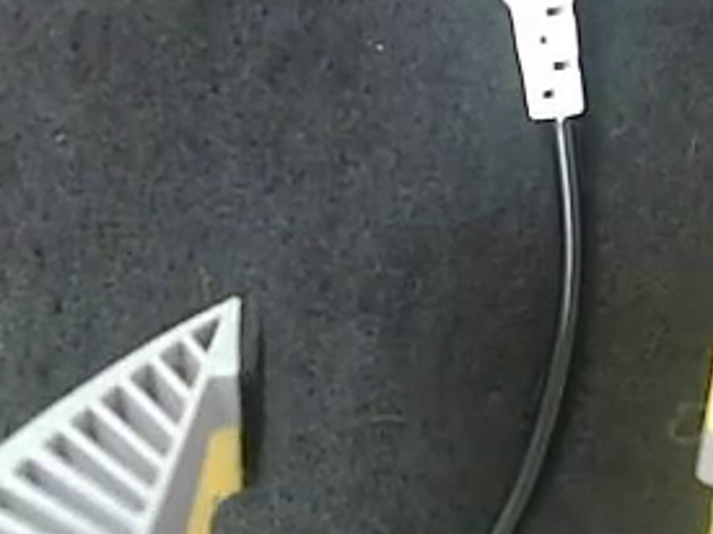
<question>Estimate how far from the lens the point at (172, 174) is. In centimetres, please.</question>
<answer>Maybe 16.7 cm.</answer>
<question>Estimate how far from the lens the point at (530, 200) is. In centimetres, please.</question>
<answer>Maybe 16.6 cm.</answer>
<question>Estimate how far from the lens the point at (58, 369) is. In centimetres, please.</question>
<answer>Maybe 16.7 cm.</answer>
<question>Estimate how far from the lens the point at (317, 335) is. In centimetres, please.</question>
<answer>Maybe 16.6 cm.</answer>
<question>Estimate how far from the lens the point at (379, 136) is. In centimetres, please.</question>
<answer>Maybe 16.6 cm.</answer>
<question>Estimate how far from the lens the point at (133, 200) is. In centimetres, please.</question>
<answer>Maybe 16.7 cm.</answer>
